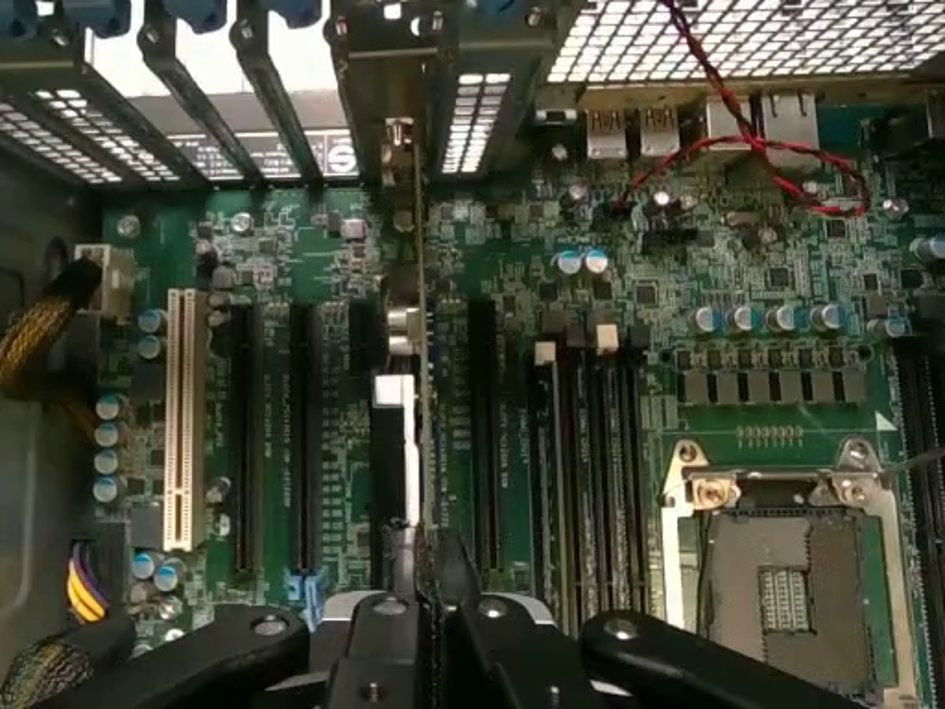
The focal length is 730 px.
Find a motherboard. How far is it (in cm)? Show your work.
Location: (685, 375)
Endpoints: (99, 399), (935, 406)
Span in the image = sqrt((935 - 99)^2 + (406 - 399)^2) = 836 px
True span ≈ 28.1 cm
Depth = focal length * true span / span in the image = 730 * 28.1 / 836 = 24.5 cm
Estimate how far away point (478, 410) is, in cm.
24.6
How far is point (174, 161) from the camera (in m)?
0.234
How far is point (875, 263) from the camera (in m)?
0.248
